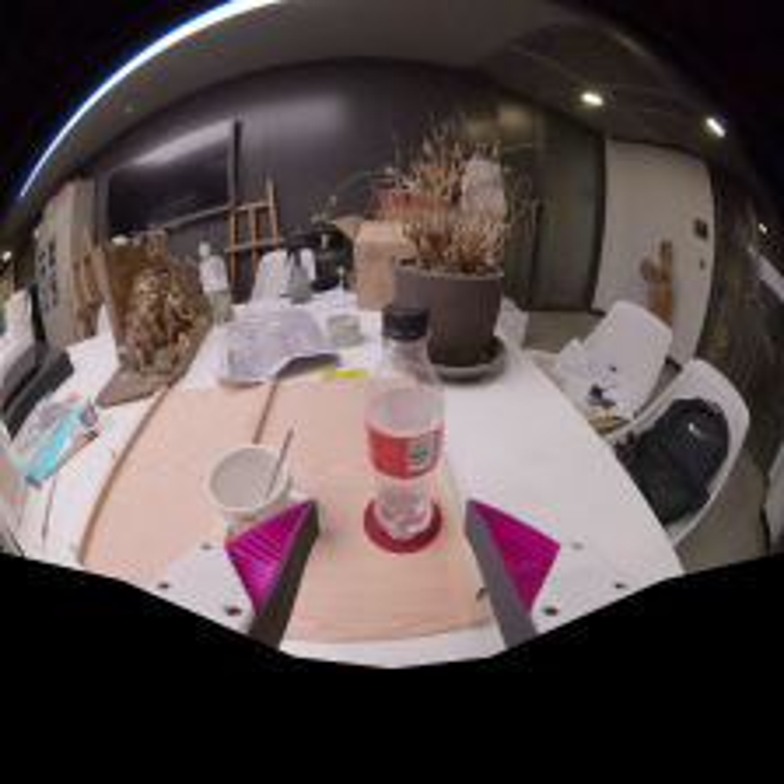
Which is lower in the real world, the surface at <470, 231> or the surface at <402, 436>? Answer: It's the surface at <402, 436>.
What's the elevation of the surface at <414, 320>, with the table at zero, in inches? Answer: It's 9.7 in up.
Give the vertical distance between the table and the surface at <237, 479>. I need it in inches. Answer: Its height is 2.5 in.
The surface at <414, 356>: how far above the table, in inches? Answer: It's 8.7 in up.
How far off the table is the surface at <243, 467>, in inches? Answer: It's 2.9 in up.
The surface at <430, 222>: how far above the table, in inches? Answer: Its height is 11.3 in.
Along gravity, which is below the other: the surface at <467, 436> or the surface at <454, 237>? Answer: It's the surface at <467, 436>.
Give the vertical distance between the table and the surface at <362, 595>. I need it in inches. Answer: It's 0.0 in up.
